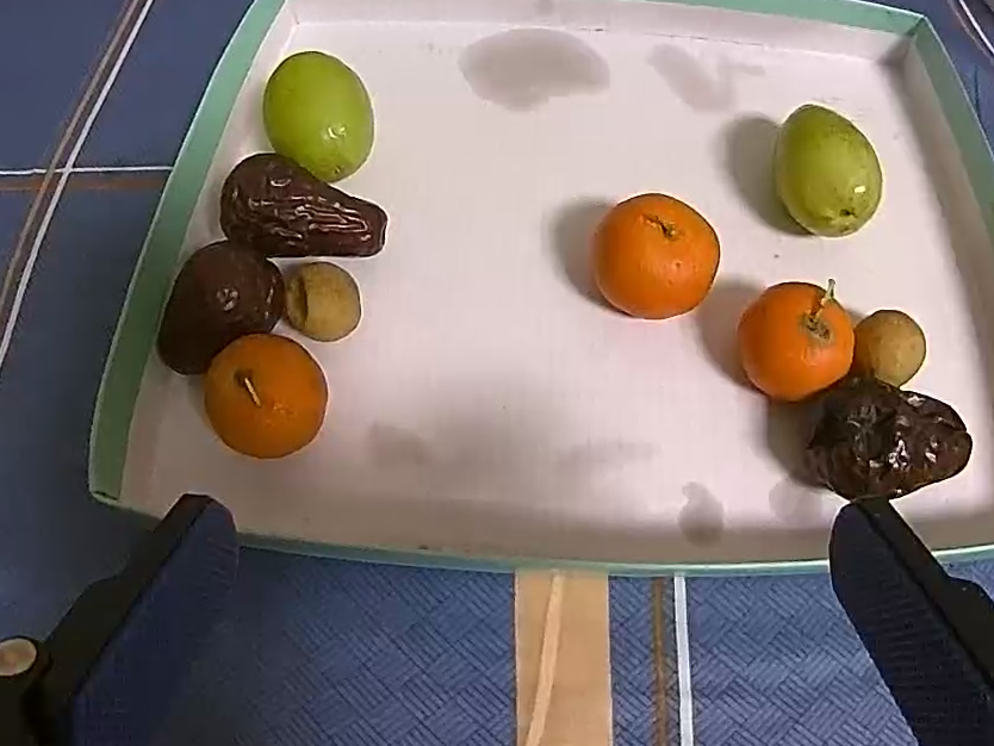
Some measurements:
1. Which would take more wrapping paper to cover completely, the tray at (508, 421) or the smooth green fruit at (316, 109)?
the tray
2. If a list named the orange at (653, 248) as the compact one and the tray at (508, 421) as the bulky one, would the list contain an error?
no
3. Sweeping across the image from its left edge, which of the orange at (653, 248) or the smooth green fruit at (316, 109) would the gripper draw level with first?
the smooth green fruit
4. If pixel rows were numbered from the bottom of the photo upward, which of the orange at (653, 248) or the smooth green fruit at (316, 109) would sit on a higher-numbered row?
the smooth green fruit
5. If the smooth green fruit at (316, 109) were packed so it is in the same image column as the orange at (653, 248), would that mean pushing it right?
yes
